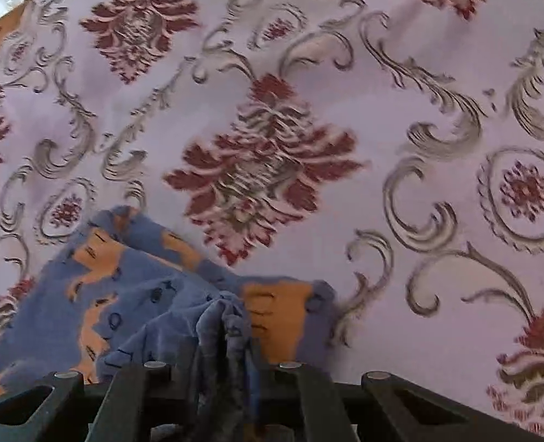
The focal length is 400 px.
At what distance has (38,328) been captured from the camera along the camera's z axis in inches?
8.30

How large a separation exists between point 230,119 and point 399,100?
6.27 inches

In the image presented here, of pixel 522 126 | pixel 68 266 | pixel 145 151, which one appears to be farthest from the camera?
pixel 145 151

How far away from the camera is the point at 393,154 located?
0.928 ft

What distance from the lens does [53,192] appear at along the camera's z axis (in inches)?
15.22

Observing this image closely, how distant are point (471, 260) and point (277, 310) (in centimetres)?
11.4

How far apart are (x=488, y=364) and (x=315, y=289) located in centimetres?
9.6

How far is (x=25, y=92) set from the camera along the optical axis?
44.1cm

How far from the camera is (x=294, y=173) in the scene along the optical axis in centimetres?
30.1

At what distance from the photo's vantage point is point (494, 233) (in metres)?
0.21

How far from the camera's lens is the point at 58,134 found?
16.51 inches

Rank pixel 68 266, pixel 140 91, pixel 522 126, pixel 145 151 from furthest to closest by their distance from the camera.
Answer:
pixel 140 91 → pixel 145 151 → pixel 522 126 → pixel 68 266

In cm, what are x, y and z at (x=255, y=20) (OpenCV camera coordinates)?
(-1.3, -22.8, 42.2)

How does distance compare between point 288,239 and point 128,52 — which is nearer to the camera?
point 288,239

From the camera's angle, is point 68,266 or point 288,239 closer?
point 68,266

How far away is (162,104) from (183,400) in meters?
0.38

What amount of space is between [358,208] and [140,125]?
27.1 centimetres

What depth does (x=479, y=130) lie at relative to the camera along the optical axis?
0.890ft

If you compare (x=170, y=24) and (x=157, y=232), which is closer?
(x=157, y=232)

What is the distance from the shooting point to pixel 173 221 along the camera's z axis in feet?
1.03

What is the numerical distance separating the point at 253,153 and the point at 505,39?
0.25 m

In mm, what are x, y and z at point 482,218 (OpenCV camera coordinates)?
(128, -3, 223)

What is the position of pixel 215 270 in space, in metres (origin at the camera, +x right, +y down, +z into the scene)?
(-0.035, 0.031, 0.250)
